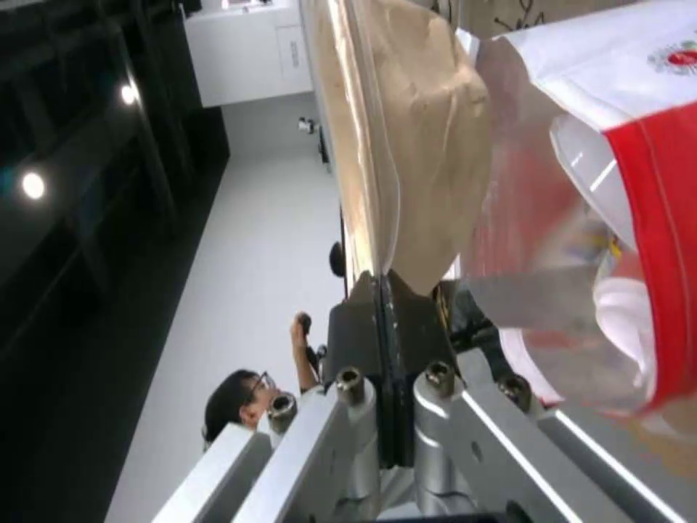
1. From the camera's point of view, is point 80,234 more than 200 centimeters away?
yes
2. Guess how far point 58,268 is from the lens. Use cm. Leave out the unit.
296.1
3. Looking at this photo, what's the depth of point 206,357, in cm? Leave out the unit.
314.2
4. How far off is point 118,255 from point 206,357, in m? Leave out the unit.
1.450
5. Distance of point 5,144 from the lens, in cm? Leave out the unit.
273.3
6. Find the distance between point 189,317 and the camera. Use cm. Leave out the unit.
342.2
